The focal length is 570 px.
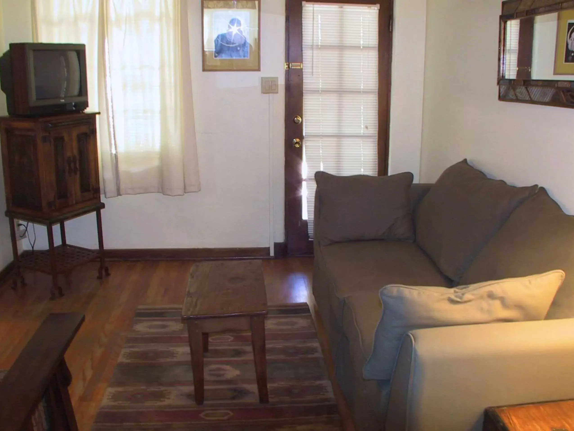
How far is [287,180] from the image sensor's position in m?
4.39

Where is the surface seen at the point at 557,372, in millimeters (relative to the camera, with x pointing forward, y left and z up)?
(1743, -827, -480)

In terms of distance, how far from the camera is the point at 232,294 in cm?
261

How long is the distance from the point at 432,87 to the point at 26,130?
2746 mm

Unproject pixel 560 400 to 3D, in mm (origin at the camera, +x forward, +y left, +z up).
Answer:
(1739, -832, -562)

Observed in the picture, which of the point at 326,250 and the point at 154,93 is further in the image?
the point at 154,93

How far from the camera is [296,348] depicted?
3113 mm

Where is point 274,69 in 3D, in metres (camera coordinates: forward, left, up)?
(4.19, 0.09, 1.06)

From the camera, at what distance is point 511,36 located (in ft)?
9.50

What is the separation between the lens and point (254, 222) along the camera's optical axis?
4.49m

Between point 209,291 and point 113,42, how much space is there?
7.16 feet

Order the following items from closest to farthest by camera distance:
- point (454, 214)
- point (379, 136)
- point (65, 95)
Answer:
point (454, 214), point (65, 95), point (379, 136)

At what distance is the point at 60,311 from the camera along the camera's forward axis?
3.58 m

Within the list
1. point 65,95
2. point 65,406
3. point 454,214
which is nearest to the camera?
point 65,406

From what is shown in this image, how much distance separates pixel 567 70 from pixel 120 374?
249 centimetres

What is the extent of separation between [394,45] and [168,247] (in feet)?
7.58

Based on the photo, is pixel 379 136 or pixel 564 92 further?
pixel 379 136

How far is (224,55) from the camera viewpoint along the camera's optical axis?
4.13 m

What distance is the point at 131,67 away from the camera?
13.1ft

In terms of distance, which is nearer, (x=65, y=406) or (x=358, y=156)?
(x=65, y=406)

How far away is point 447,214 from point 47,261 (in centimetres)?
272

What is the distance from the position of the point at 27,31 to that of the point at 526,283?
3.71 m

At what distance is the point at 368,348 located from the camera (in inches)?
86.1
